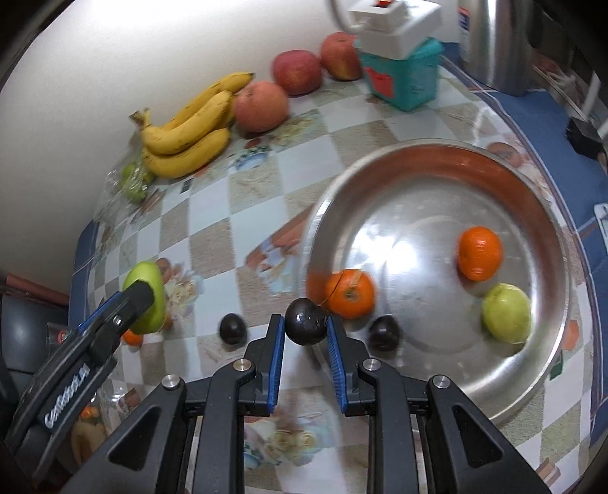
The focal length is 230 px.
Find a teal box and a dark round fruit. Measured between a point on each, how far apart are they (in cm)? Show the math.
Teal box: pixel (406, 83), depth ≈ 17.1 cm
Dark round fruit: pixel (304, 318), depth ≈ 12.1 cm
Difference in the image plane ≈ 23.9 cm
Depth difference = 17.1 − 12.1 = 5.0 cm
Straight-line distance = √(difference in the image plane² + depth difference²) = √(23.9² + 5.0²) = 24.4 cm
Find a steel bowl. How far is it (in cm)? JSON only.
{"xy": [393, 217], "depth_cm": 18.7}
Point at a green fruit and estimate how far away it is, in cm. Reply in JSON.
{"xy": [146, 271], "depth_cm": 13.6}
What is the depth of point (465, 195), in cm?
16.6
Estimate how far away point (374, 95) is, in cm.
23.2
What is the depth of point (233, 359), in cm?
20.6
